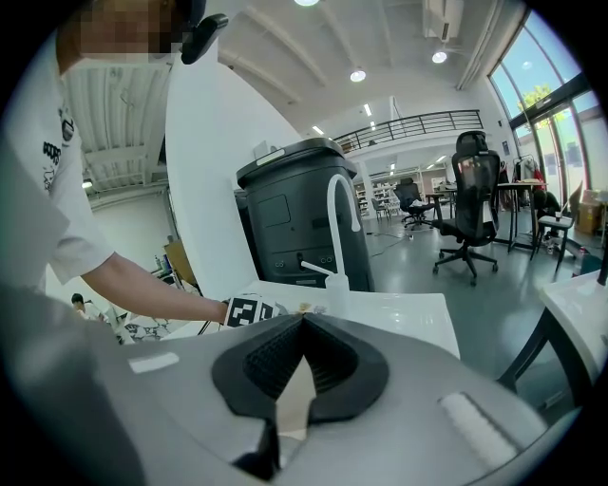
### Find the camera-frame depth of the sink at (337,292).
about 0.32 m

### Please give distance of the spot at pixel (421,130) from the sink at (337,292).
about 6.01 m

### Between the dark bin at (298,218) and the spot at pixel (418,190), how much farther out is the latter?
about 1.95 m

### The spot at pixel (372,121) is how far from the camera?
about 3.89 m

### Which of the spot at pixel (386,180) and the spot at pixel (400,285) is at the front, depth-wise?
the spot at pixel (400,285)

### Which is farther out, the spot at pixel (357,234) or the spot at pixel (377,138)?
the spot at pixel (377,138)

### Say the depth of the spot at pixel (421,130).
about 3.18 m

